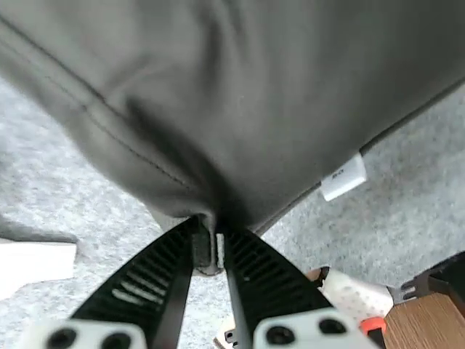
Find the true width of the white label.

~13 mm

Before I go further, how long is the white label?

~26 mm

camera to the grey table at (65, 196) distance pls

~172 mm

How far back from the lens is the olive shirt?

~151 mm

